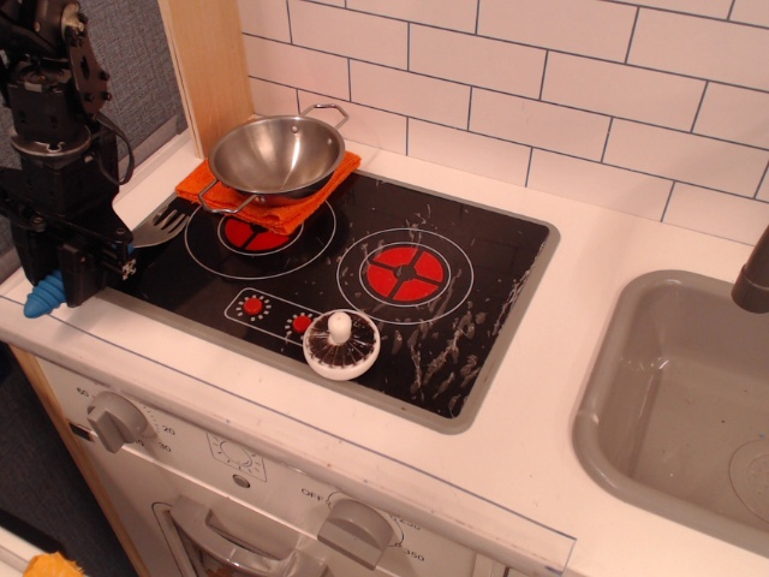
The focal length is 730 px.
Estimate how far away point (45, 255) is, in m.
0.454
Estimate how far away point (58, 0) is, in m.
0.339
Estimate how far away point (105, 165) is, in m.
0.424
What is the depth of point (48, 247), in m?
0.453
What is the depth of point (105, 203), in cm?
42.9
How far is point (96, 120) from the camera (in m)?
0.415
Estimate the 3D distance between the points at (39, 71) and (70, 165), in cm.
5.1
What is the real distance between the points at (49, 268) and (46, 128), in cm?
11.5
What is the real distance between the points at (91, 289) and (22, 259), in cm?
4.5
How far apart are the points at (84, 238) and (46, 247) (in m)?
0.048
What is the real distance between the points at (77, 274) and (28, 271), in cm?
4.9
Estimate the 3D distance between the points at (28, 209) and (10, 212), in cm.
1.0
